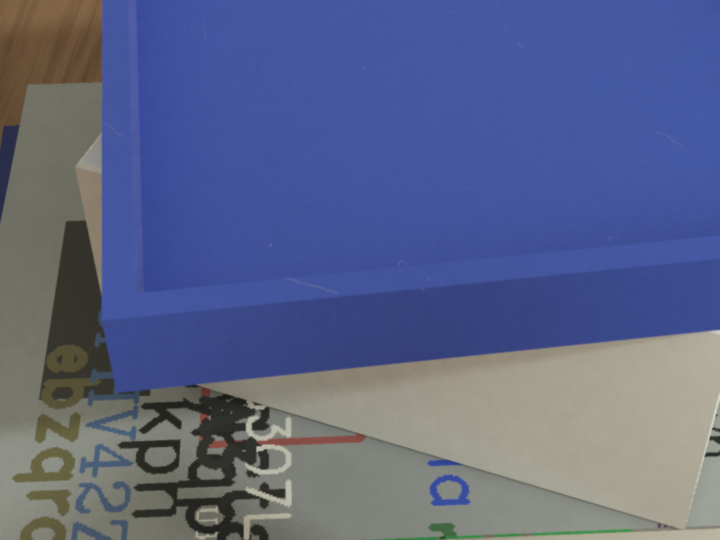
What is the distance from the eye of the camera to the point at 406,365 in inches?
10.63

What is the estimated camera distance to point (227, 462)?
0.941 feet

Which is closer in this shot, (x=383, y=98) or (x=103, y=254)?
(x=103, y=254)

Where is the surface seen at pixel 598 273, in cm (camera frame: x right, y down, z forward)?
(3.6, 0.0, 22.1)

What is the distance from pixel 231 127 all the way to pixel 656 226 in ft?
0.261

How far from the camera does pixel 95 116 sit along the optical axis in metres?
0.363

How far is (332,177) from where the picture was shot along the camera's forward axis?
0.843ft

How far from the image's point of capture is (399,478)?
0.284 m

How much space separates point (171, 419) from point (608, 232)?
0.333 ft

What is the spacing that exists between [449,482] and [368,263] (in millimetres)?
61

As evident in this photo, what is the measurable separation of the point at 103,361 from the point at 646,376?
119 millimetres

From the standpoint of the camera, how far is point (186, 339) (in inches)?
8.67

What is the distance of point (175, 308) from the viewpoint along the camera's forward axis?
0.710 ft

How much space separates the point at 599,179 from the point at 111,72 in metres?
0.089

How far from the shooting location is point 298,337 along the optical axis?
22.3 centimetres

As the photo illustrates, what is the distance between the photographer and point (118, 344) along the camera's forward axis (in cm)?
21.9

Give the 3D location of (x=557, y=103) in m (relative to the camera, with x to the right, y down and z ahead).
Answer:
(0.037, -0.031, 0.271)

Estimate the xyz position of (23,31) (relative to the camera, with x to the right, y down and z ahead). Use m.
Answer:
(-0.111, -0.079, 0.476)

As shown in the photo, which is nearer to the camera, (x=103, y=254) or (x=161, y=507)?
(x=103, y=254)
